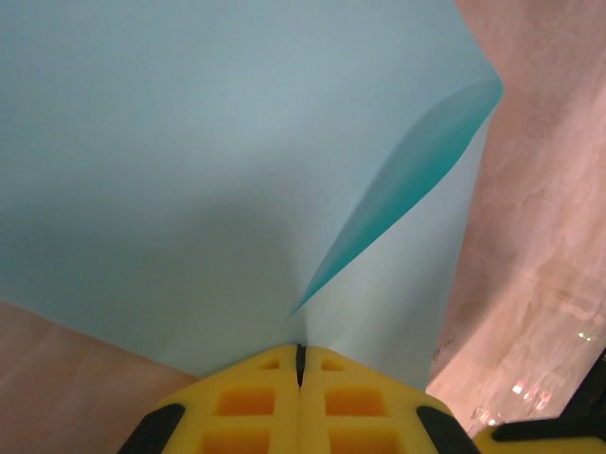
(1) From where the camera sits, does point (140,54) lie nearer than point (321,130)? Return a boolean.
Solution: true
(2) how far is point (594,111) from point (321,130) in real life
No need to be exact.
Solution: about 15 centimetres
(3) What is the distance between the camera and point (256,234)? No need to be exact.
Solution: about 8 centimetres
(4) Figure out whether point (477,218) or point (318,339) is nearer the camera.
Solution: point (318,339)
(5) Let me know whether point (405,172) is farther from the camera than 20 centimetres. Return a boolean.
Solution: false
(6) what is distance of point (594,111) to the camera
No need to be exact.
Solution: about 16 centimetres
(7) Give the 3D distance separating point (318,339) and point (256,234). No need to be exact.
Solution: about 4 centimetres
